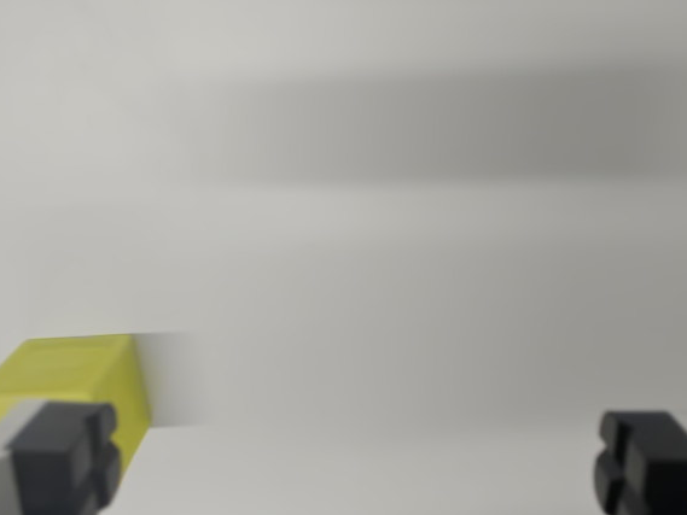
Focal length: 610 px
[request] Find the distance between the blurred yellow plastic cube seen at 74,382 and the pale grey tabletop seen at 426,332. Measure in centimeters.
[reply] 16.4cm
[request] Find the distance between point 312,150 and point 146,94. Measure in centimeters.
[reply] 7.5cm
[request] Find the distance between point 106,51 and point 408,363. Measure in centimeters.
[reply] 20.1cm
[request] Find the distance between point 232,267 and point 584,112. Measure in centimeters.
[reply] 17.7cm
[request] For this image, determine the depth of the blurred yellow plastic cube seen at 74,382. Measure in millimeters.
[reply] 272mm
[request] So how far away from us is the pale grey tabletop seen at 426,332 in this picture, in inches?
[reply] 12.0in
